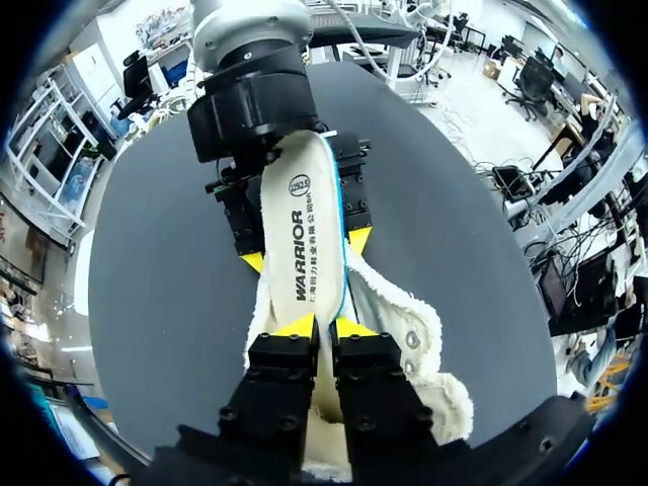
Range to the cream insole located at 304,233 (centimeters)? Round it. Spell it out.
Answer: twelve centimetres
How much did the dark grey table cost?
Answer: I can't tell the table's price from a picture.
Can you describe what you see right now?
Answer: Grippers with yellow tips are at a cream, shoe-like item with printed text above a dark grey table, in a cluttered room with chairs, shelves and cables.
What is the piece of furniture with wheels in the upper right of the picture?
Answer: A black office chair
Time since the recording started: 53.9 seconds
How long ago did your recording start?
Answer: Your recording log puts it at 53.9 seconds ago.
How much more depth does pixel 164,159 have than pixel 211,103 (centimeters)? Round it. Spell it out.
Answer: twenty-three centimetres
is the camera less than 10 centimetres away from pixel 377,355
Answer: yes
